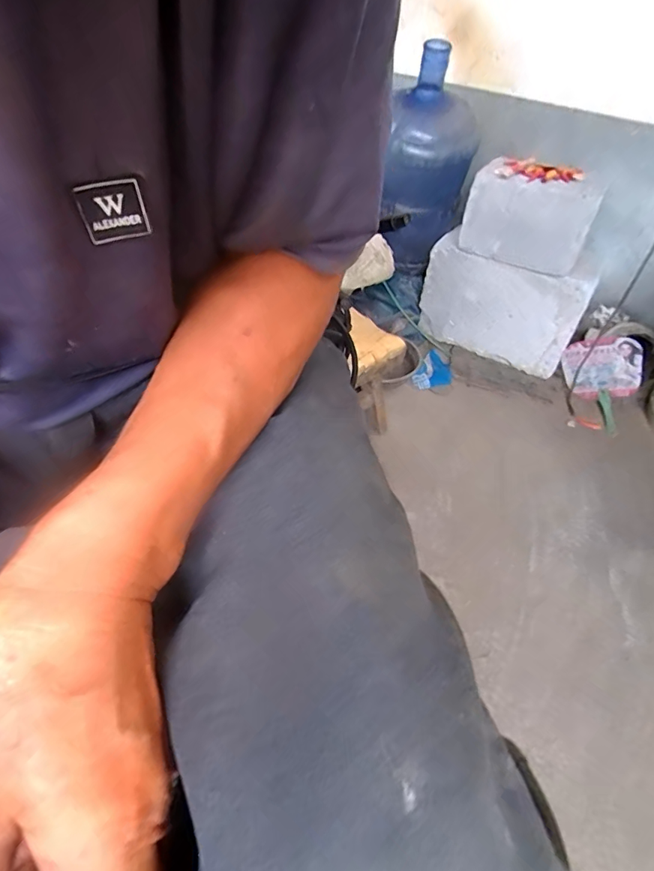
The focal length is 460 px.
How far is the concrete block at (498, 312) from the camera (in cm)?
104.0
